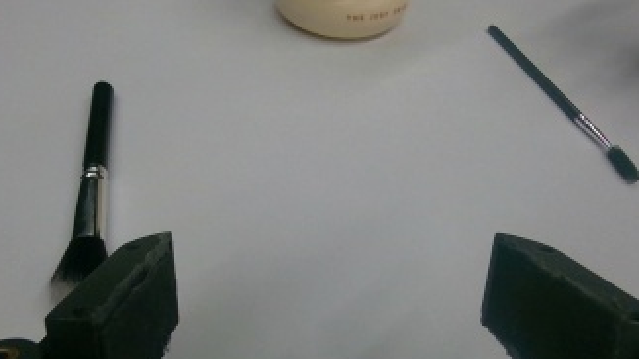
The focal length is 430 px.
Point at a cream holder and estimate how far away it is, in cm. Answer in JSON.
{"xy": [336, 16], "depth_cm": 29.2}
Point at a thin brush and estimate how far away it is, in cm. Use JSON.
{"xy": [618, 157], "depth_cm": 24.6}
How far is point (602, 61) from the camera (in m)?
0.317
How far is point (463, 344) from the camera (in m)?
0.178
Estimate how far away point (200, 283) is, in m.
0.188
